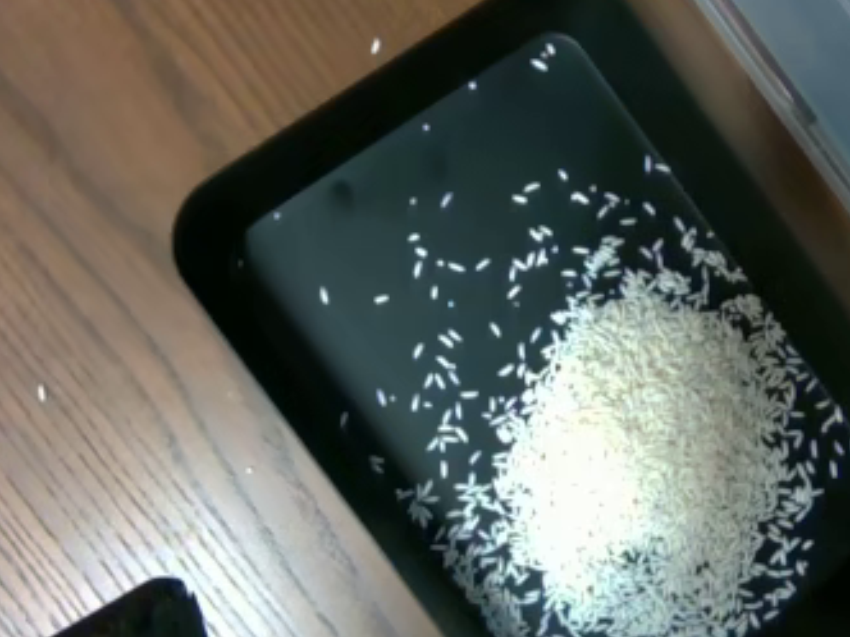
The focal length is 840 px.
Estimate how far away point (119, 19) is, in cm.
32.2
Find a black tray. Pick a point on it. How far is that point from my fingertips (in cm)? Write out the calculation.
Where the fingertips would meet: pixel (539, 621), depth: about 9.5 cm
Black tray: pixel (293, 234), depth: about 32.2 cm
Ahead = object depth - fingertip depth = 32.2 - 9.5 = 22.7 cm
Right of the fingertips: about -9.8 cm
Down from the fingertips: about -7.0 cm
Total distance = sqrt(ahead^2 + right^2 + down^2) = sqrt(22.7^2 + (-9.8)^2 + (-7.0)^2) = 25.7 cm
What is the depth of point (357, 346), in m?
0.322
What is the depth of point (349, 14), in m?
0.332
